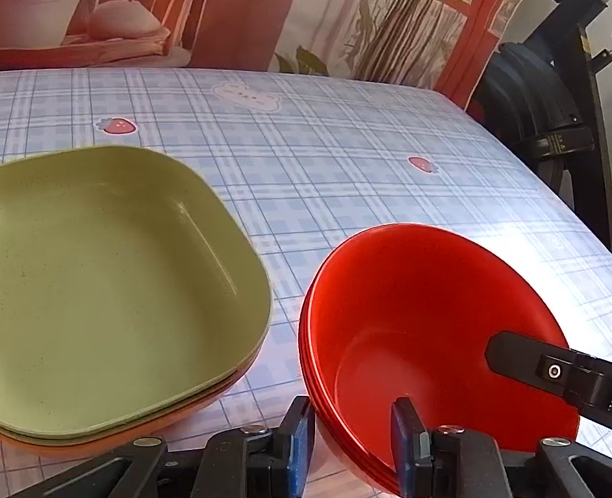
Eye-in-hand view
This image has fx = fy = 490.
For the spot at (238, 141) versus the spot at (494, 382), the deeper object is the spot at (238, 141).
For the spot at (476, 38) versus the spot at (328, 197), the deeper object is the spot at (476, 38).
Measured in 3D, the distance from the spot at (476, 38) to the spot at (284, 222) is sixty-one centimetres.
